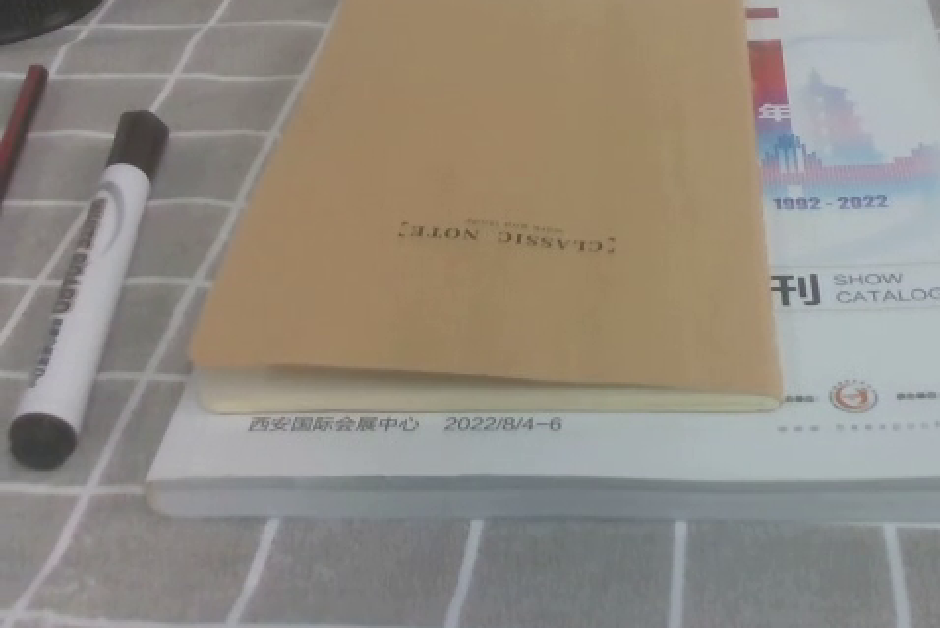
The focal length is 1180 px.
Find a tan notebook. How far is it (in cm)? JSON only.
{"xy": [504, 213], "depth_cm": 33.1}
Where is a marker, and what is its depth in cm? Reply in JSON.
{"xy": [46, 424], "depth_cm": 29.6}
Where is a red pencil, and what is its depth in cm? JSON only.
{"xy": [36, 75], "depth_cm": 43.7}
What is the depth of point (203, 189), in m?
0.386
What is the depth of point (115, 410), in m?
0.314
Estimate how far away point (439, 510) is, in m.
0.283
